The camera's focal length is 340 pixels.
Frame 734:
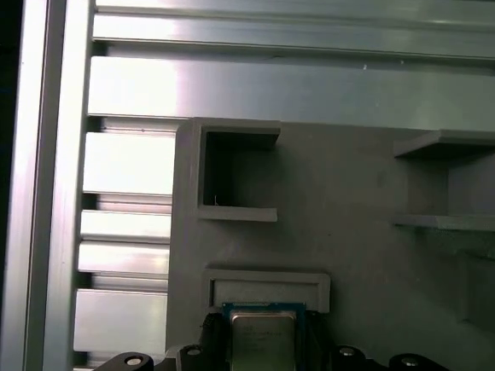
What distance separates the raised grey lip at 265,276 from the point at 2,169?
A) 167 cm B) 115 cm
B
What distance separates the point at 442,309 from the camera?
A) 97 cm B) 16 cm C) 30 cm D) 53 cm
B
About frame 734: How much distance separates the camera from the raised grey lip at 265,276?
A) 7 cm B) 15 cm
B
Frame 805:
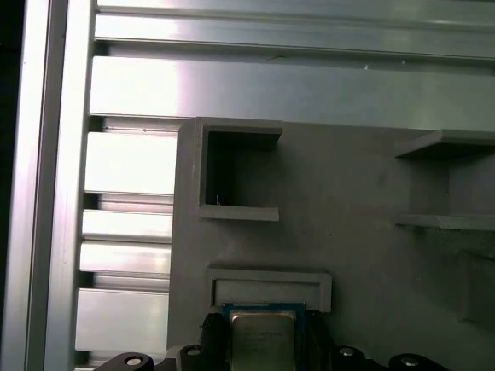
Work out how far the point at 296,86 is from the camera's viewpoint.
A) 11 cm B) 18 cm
B
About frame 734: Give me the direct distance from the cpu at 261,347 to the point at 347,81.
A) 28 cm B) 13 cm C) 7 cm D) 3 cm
B
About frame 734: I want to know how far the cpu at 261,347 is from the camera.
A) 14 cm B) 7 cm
A
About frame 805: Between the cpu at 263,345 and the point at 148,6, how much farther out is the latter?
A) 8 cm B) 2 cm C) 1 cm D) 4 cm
D
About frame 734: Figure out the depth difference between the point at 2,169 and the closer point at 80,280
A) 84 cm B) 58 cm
A
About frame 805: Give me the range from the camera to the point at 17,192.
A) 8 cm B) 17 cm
B
